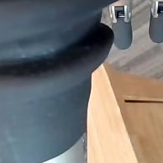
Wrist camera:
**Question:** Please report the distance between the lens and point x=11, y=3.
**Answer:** 46 millimeters

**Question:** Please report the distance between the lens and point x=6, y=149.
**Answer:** 63 millimeters

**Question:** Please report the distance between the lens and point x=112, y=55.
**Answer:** 781 millimeters

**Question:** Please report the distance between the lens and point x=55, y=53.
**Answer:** 54 millimeters

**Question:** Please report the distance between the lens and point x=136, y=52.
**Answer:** 718 millimeters

